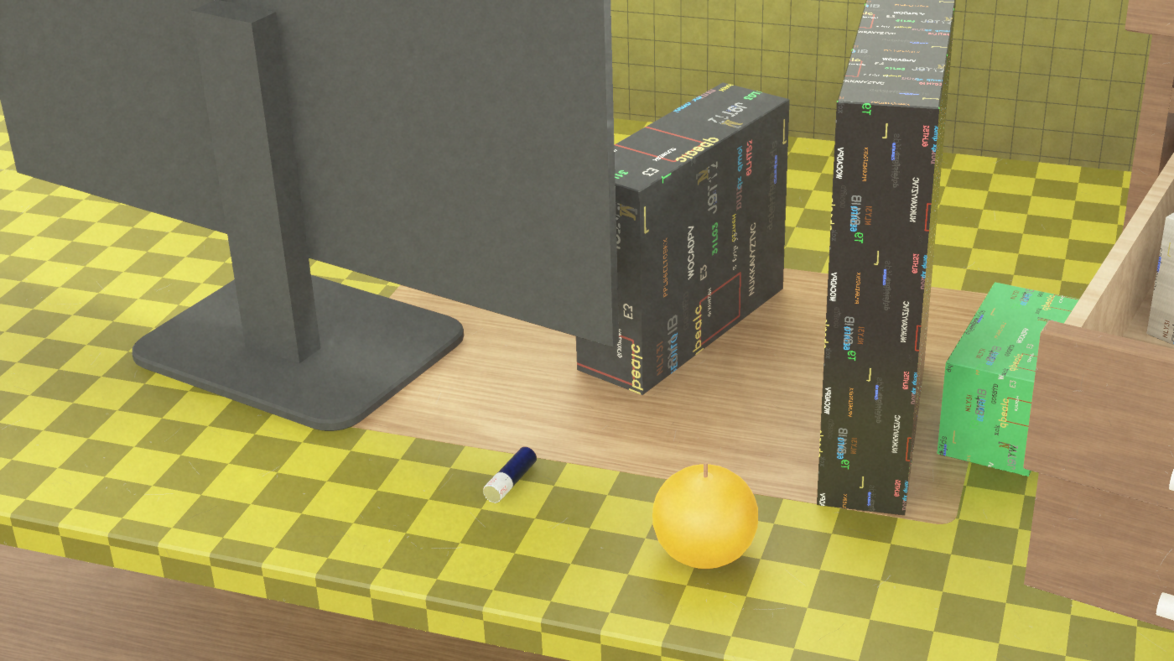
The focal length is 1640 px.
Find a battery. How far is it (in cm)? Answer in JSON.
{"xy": [509, 475], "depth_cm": 110.6}
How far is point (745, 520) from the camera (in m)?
1.007
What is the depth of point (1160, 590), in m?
0.802
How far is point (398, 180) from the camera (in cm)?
113.7
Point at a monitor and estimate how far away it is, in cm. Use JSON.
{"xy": [335, 172], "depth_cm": 116.7}
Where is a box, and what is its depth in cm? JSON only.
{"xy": [882, 251], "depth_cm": 98.1}
